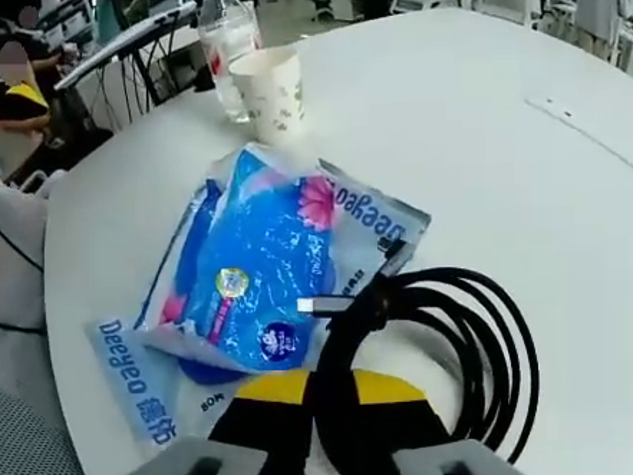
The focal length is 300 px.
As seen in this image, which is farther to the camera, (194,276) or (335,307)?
(194,276)

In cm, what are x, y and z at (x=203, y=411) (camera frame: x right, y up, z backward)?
(-6.1, -9.3, -13.5)

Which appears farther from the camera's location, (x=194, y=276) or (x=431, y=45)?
(x=431, y=45)

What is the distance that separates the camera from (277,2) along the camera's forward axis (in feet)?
11.863

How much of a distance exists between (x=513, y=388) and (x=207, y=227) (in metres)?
0.197

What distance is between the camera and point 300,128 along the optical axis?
0.287m

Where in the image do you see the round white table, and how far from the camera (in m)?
(524, 195), 0.202 m

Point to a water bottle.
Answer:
(224, 30)

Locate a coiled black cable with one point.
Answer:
(488, 346)

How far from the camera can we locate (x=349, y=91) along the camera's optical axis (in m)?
0.342

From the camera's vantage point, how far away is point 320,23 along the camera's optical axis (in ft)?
10.532

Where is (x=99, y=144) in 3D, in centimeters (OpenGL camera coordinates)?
(-104.1, 43.3, -112.8)

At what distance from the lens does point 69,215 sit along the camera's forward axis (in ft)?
0.954

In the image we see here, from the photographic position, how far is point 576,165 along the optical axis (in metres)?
0.213

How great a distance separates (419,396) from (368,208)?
126 millimetres

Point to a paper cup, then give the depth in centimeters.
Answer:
[274, 92], 23.8 centimeters

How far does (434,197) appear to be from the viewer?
0.706 feet

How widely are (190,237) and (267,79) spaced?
14.3 centimetres

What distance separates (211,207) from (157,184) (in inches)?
4.96

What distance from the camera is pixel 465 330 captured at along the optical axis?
0.136 meters

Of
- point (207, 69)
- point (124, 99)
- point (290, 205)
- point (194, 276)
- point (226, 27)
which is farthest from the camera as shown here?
point (124, 99)
